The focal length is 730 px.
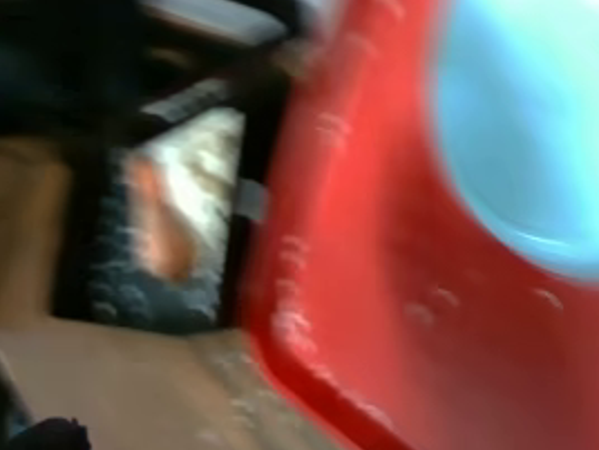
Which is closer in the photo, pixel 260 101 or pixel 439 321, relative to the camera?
pixel 439 321

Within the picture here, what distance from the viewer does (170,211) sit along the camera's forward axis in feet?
1.78

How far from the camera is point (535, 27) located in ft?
0.91

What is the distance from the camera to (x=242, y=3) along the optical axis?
0.916 feet

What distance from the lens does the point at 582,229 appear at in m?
0.25

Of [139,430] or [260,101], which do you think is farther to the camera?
[139,430]

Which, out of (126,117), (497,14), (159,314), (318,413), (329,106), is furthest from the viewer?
(159,314)

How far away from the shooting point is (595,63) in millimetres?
252

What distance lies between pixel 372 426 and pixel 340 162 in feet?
0.48

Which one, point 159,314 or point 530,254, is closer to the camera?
point 530,254

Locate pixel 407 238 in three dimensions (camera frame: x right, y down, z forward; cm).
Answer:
(5.5, 0.7, 35.9)

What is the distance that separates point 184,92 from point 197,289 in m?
0.25

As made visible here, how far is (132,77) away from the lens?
10.36 inches

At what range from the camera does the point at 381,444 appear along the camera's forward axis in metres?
0.35

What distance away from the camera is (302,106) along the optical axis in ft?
1.47

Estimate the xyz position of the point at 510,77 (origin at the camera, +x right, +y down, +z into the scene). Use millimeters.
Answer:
(86, -60, 285)

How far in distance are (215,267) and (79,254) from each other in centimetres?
20.8

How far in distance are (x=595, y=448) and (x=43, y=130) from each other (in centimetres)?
23.2

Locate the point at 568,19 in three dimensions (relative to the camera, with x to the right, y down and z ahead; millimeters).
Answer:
(103, -79, 263)

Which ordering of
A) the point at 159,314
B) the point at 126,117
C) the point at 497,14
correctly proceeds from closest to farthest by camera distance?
the point at 126,117, the point at 497,14, the point at 159,314

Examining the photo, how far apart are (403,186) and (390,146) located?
26 mm

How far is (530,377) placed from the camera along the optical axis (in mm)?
289

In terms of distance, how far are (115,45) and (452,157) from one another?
0.463ft
